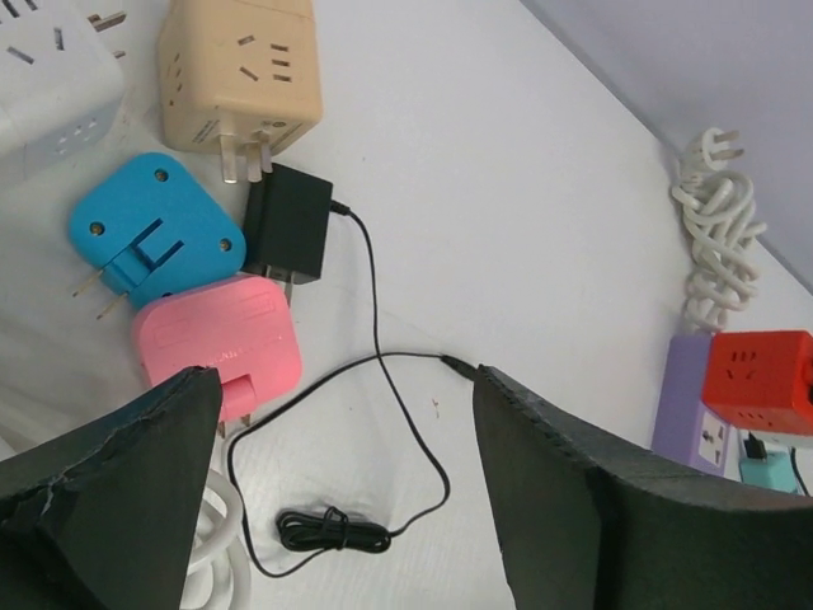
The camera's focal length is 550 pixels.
- The pink plug should sit in the middle of the final image. Trimming is not allowed, only adding canvas: which side, right or left?
a. right b. left
- b. left
- To decrease the gap between the pink plug and the white power strip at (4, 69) by moving only the pink plug, do I sweep it left or right in the image?
a. left b. right
- a. left
- Seen from the wrist camera, if a straight sideways move brings the gripper against the white power strip, which side of the white power strip, right or left, gets touched?
a. right b. left
- a. right
- Measuring distance in pixels from the image's bottom edge, which of the white power strip or the pink plug is closer?
a. the pink plug b. the white power strip
- a. the pink plug
- With scissors working down from the picture's top, which of the white power strip or the pink plug do they reach first?
a. the white power strip b. the pink plug
- a. the white power strip
